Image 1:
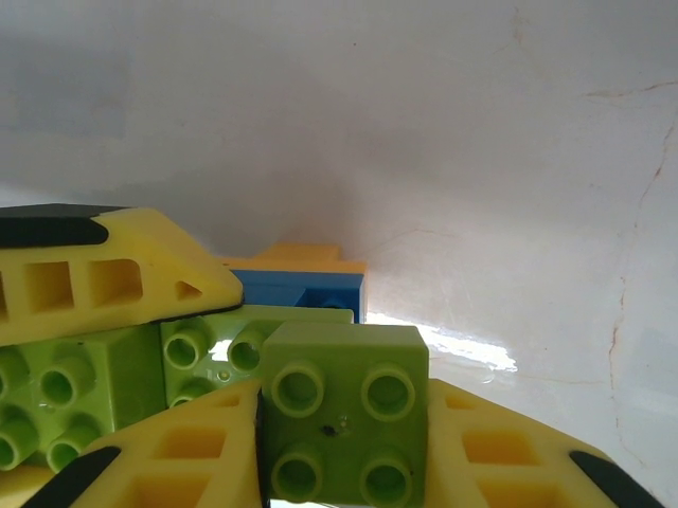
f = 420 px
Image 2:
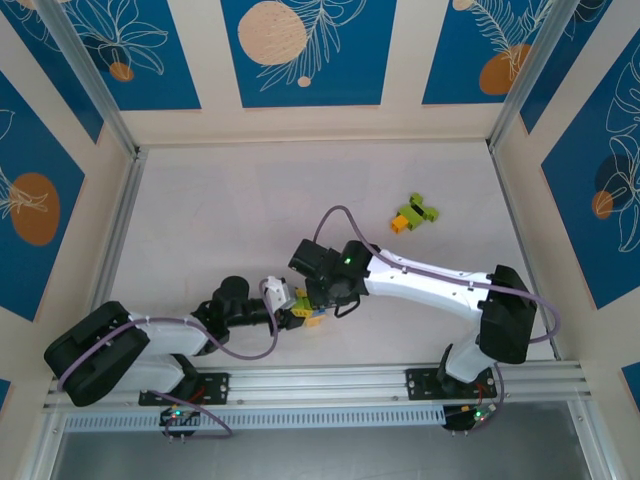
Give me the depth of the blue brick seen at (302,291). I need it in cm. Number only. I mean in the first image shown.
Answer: 12.3
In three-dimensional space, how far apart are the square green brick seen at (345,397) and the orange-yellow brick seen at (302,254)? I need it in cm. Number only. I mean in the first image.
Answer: 11.5
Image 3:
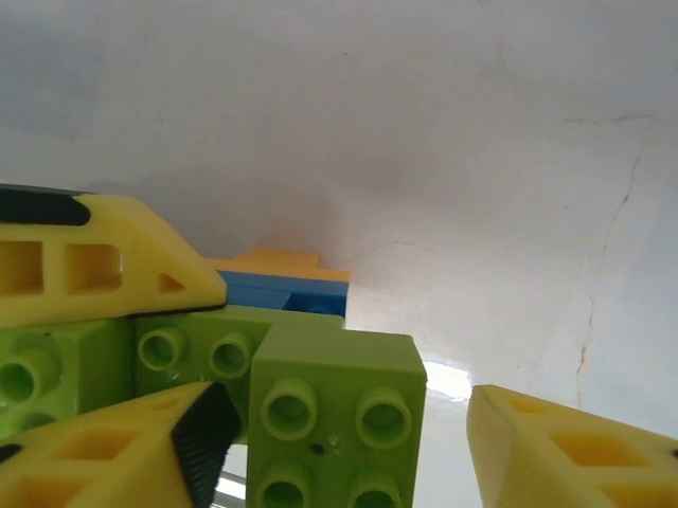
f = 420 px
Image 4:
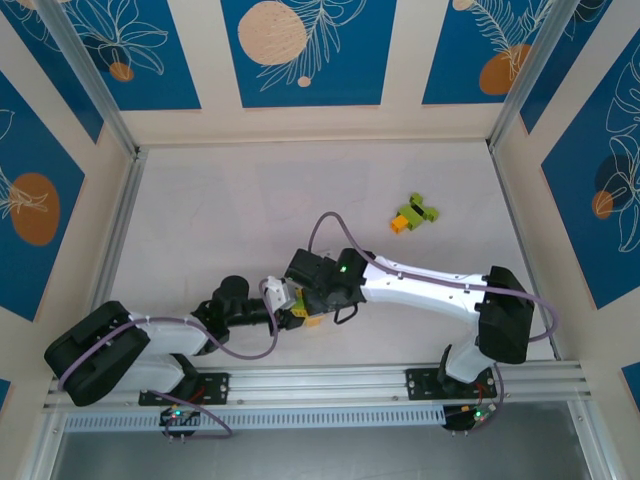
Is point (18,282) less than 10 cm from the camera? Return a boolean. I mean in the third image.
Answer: true
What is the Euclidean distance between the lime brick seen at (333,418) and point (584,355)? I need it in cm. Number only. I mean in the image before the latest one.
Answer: 16.7
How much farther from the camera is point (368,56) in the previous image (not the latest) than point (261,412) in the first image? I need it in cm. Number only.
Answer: 10.3
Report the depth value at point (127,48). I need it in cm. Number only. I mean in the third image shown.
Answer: 18.6
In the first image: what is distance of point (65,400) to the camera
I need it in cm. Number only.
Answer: 8.9
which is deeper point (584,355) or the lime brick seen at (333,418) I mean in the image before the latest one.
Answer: point (584,355)
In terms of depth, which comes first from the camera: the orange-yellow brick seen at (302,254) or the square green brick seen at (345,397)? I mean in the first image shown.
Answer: square green brick
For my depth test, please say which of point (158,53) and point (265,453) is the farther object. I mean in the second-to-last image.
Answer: point (158,53)
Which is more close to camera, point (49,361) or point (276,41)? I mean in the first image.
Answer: point (49,361)
